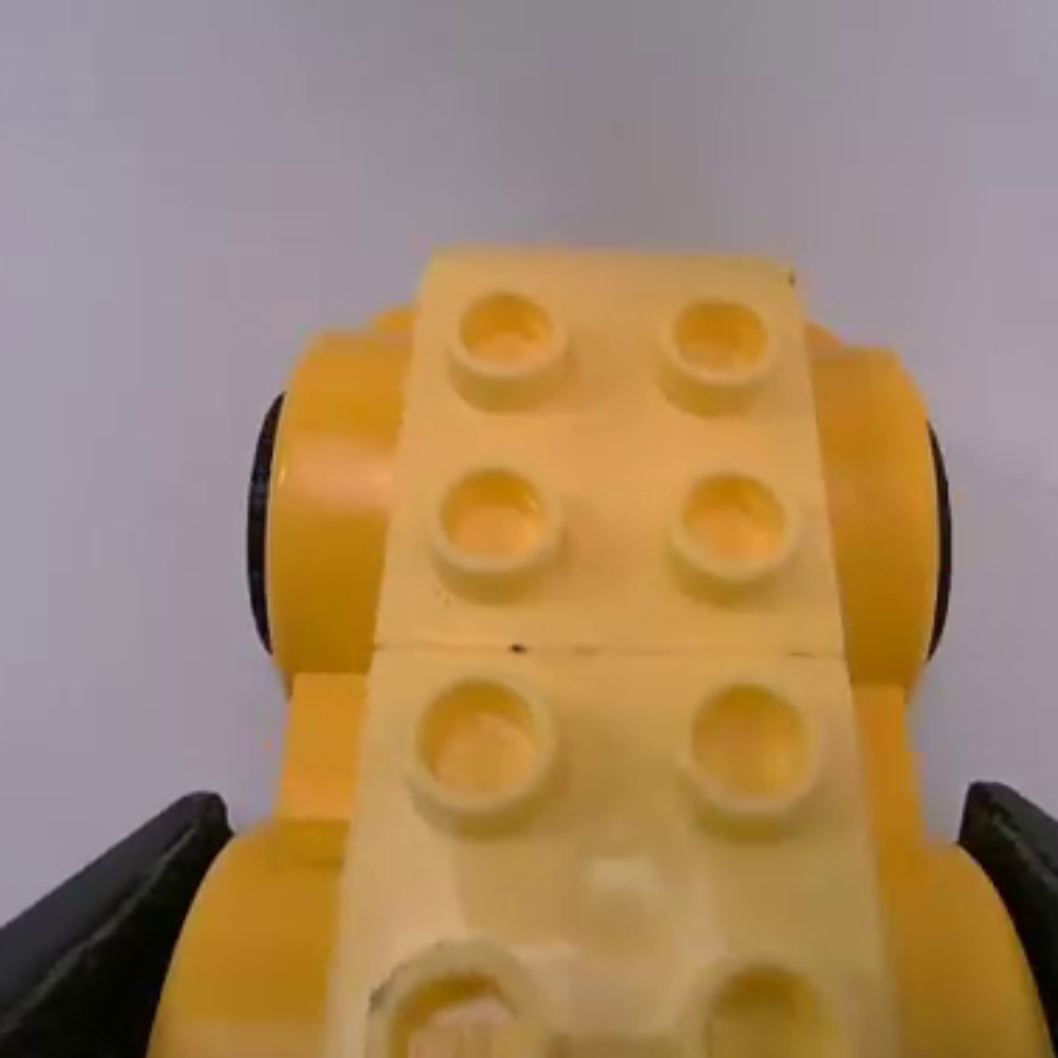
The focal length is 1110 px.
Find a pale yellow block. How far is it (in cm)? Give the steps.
Position in the image: (578, 870)
Edge pixels: (341, 880), (876, 880)
Apparent size = 876 − 341 = 535 px
Real size ≈ 3.1 cm
Depth = focal length × real size ÷ apparent size = 1110 × 3.1 ÷ 535 = 6.4 cm
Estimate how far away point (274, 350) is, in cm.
13.7
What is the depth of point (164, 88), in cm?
16.6
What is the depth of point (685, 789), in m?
0.066
